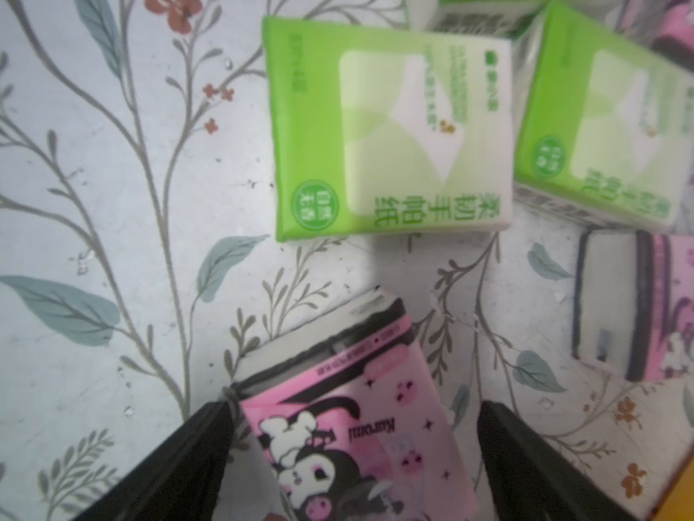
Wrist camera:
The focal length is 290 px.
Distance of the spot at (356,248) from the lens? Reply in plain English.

Looking through the camera, the spot at (356,248) is about 108 mm away.

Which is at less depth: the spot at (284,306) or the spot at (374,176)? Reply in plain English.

In this photo, of the spot at (284,306) and the spot at (374,176), the one closer to the camera is the spot at (374,176).

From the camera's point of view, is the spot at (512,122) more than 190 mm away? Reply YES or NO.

NO

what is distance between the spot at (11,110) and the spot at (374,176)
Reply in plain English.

The spot at (11,110) and the spot at (374,176) sit about 105 mm from each other.

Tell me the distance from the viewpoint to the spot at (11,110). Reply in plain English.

The estimated depth of the spot at (11,110) from the camera is 84 mm.

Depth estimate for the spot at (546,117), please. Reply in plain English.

In this image, the depth of the spot at (546,117) is roughly 90 mm.

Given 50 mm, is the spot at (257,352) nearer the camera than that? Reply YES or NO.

NO

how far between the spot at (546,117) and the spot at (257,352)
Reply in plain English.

As the crow flies, the spot at (546,117) to the spot at (257,352) is 116 mm.

